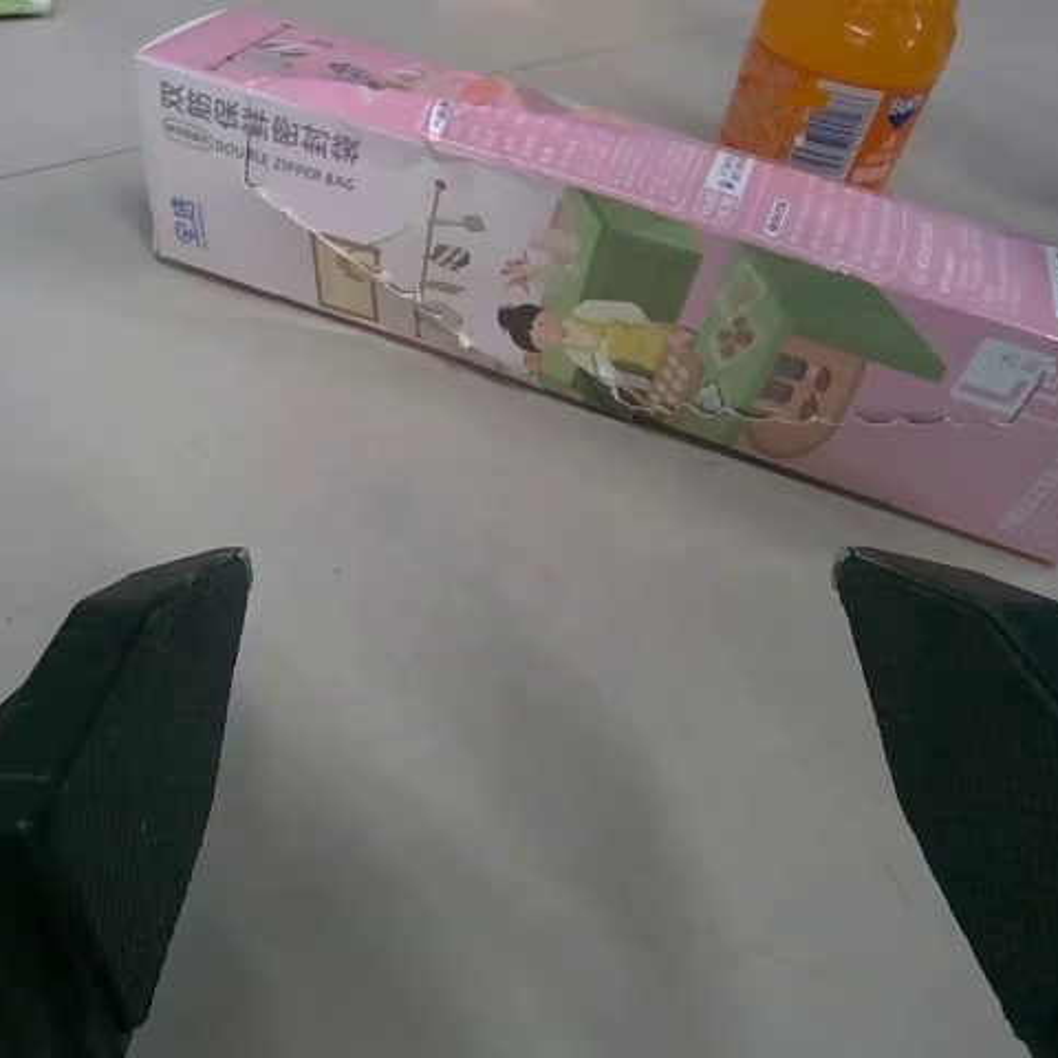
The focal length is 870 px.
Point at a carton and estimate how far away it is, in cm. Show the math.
Location: (948, 369)
Edges: (604, 411), (685, 138)
Span in the image = √((685 - 604)² + (411 - 138)²) = 285 px
Real span ≈ 6.6 cm
Depth = focal length · real span / span in the image = 870 · 6.6 / 285 = 20.1 cm
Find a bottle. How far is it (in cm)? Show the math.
Location: (836, 78)
Edges: (750, 44), (924, 100)
Span in the image = √((924 - 750)² + (100 - 44)²) = 183 px
Real span ≈ 5.4 cm
Depth = focal length · real span / span in the image = 870 · 5.4 / 183 = 25.7 cm
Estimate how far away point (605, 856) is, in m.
0.146
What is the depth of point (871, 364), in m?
0.189
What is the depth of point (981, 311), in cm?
17.8
